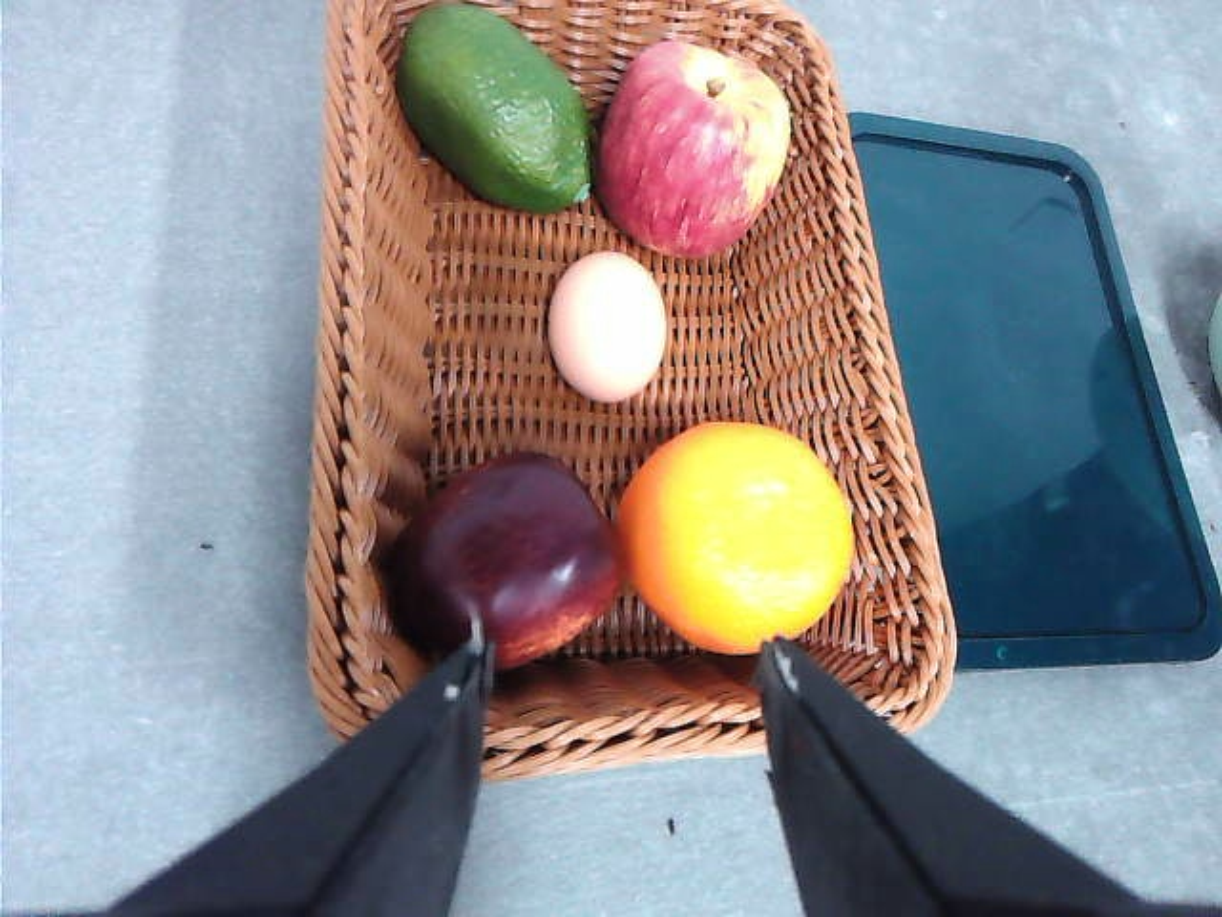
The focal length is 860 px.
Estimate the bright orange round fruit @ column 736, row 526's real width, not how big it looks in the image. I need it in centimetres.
7.2 centimeters

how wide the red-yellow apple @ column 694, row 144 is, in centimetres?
6.7 centimeters

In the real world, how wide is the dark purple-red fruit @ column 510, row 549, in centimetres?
6.7 centimeters

